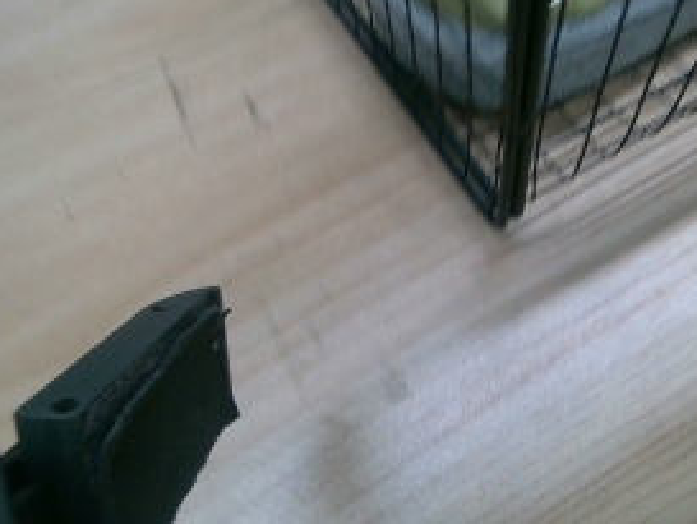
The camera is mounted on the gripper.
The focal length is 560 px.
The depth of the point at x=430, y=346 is 13.7 cm.
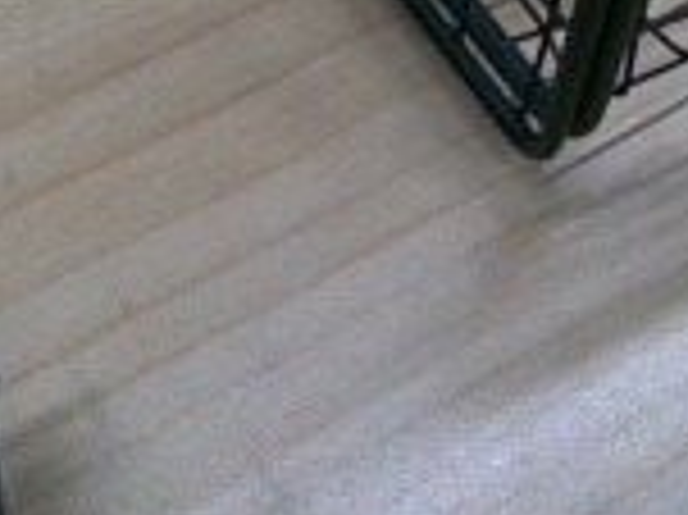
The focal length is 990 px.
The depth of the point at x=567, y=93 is 9.6 cm.
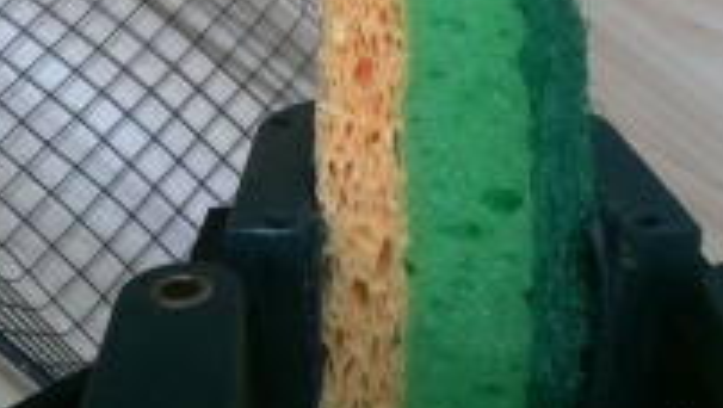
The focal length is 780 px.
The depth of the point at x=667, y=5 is 33.5 cm.
